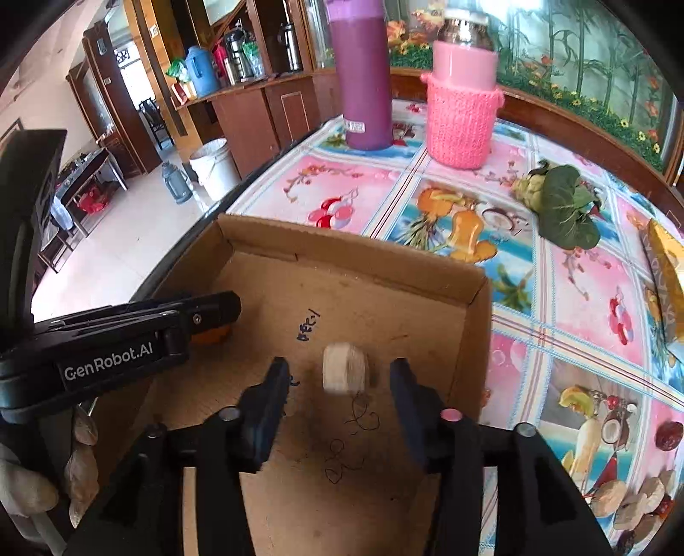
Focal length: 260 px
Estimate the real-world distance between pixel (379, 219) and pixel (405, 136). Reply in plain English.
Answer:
Best guess: 188 millimetres.
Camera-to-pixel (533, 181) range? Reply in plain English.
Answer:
Maybe 184 millimetres.
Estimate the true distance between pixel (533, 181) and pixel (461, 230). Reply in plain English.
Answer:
roughly 102 millimetres
